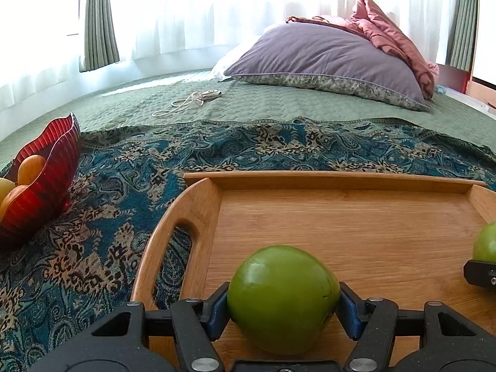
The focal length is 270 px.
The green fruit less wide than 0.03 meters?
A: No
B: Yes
A: No
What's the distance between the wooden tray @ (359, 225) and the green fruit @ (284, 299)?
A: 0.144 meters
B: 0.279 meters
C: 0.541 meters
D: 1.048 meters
A: 0.144 meters
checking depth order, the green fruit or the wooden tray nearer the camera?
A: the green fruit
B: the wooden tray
A: the green fruit
